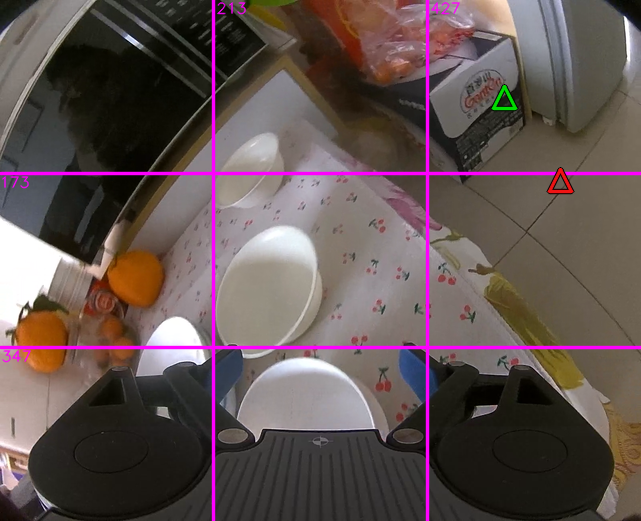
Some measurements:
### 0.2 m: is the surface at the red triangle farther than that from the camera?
Yes

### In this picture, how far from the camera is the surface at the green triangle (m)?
0.422

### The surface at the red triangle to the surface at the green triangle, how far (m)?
0.196

